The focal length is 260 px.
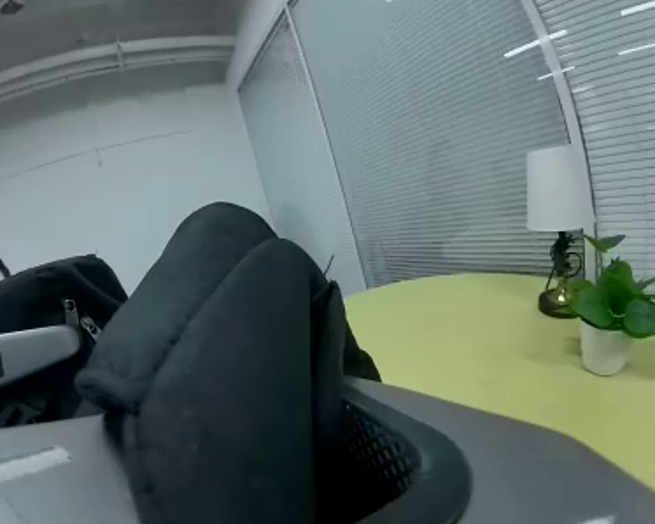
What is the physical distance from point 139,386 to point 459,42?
1111 mm

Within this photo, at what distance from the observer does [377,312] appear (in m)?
0.886

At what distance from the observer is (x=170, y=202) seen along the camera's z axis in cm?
209.4

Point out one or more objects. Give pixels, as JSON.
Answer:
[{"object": "padded black shoulder strap", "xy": [232, 433]}]

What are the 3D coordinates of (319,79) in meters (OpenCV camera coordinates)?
(-0.033, -1.008, 1.270)

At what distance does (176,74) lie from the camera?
2013 millimetres

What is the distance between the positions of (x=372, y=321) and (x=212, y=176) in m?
2.102

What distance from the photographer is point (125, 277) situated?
193.5cm

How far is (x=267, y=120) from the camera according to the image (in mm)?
1874

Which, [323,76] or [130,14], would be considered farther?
[130,14]

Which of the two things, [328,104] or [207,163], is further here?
[207,163]

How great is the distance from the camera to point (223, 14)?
1829 millimetres

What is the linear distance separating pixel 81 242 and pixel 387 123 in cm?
251.3

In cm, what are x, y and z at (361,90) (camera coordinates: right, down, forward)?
(17.0, -79.9, 108.9)

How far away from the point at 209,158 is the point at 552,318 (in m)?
2.606

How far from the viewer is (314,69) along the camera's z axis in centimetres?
126.9

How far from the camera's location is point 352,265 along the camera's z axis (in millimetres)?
1615

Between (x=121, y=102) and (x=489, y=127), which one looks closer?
(x=489, y=127)
